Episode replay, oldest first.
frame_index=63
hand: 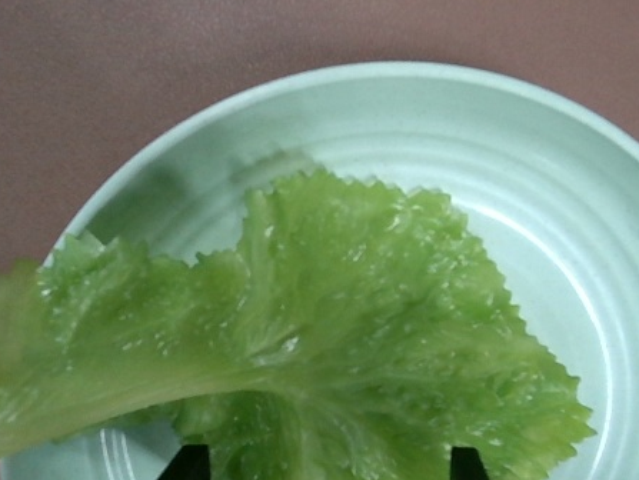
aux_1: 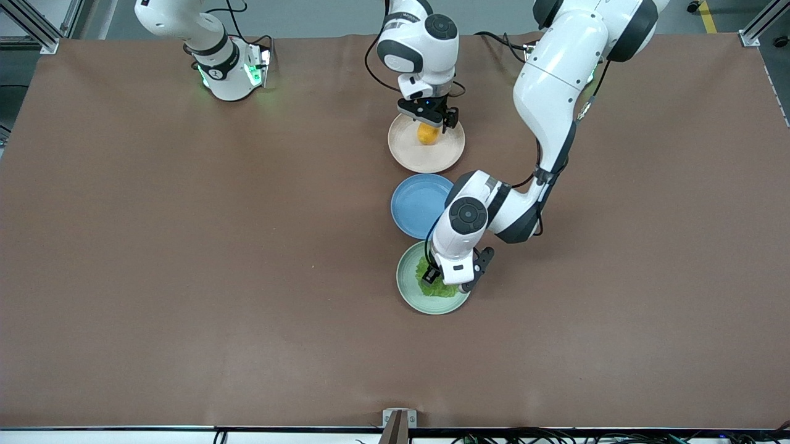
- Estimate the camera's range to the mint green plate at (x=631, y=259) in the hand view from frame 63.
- 0.142 m from the camera.
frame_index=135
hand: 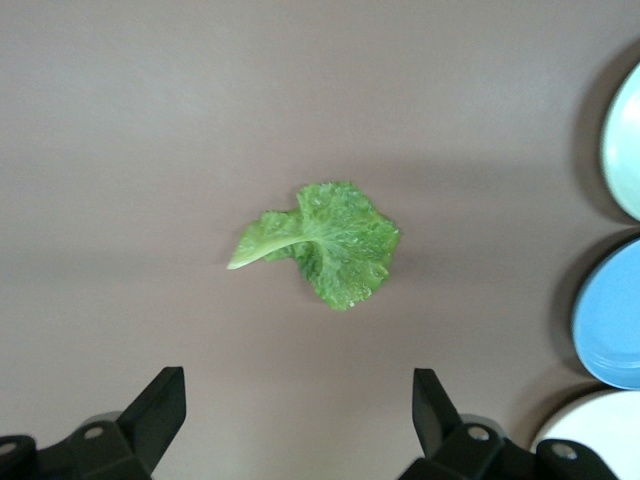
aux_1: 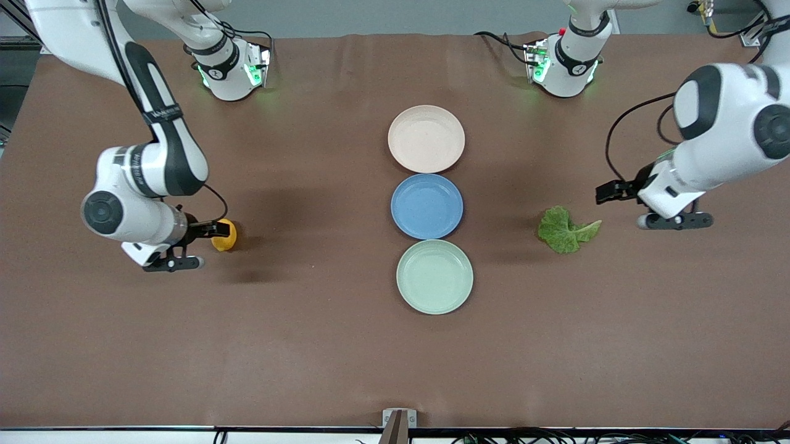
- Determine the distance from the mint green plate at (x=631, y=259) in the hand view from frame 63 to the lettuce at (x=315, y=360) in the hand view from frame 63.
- Best guess: 0.089 m.
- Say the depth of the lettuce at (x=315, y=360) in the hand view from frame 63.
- Roughly 0.131 m from the viewpoint.
